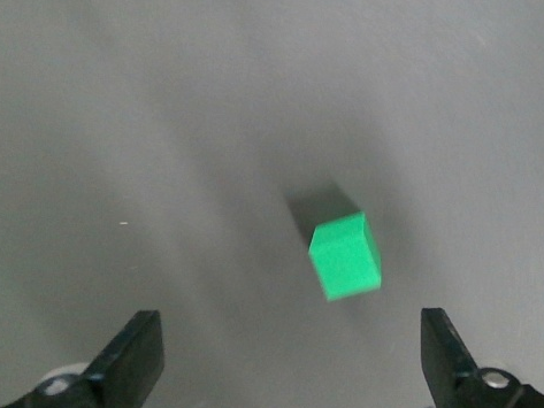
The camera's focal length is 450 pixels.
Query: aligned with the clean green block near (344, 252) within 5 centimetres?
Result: yes
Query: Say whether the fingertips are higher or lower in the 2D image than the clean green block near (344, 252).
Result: lower
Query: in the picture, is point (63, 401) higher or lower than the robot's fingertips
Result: lower
